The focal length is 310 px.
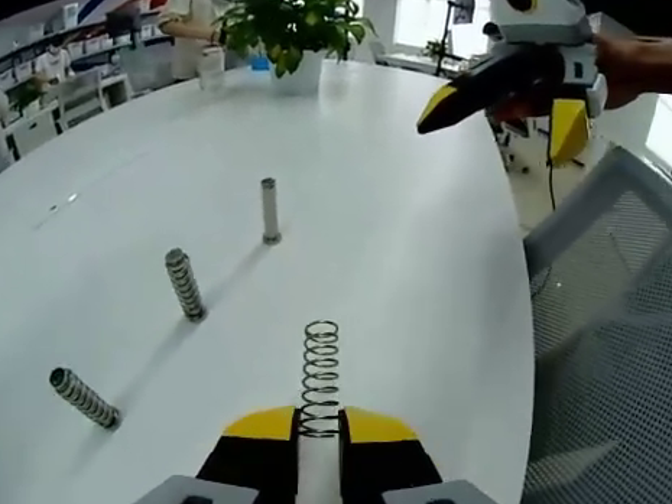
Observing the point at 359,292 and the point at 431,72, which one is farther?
the point at 431,72

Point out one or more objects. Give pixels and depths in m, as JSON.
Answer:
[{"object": "spring", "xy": [322, 368], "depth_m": 0.180}, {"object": "bare pin", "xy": [270, 211], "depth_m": 0.248}]

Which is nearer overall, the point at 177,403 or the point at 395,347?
the point at 177,403

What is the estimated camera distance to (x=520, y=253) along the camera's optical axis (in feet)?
0.946

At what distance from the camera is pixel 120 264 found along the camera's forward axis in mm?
232

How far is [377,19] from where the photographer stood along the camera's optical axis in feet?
14.356

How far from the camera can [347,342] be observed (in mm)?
196

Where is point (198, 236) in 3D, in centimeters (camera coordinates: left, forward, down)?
(13.0, 26.9, -1.6)

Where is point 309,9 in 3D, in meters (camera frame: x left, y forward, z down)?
(0.055, 0.564, -0.588)

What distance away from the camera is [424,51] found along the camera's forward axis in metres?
3.595

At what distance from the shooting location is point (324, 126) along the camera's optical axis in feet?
1.740

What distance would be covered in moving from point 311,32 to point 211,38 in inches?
33.50

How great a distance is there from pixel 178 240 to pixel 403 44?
5.851 meters

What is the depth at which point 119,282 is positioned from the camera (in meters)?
0.216

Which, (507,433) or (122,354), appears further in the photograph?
(122,354)

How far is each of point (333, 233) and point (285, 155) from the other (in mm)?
193

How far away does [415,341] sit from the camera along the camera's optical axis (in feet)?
0.657

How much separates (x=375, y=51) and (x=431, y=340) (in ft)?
12.755
